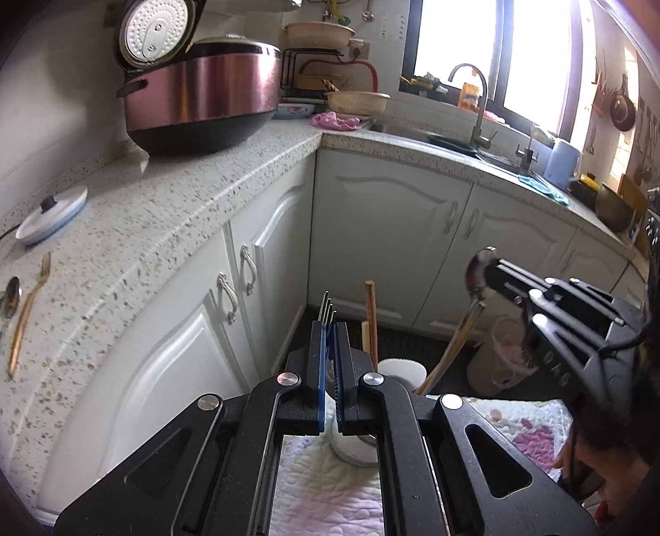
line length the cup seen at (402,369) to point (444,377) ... 0.850 meters
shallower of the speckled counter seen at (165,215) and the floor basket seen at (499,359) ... The speckled counter
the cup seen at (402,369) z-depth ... 0.239 meters
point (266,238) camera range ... 0.489 meters
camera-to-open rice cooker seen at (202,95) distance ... 0.293 meters
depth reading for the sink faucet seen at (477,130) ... 0.817 meters
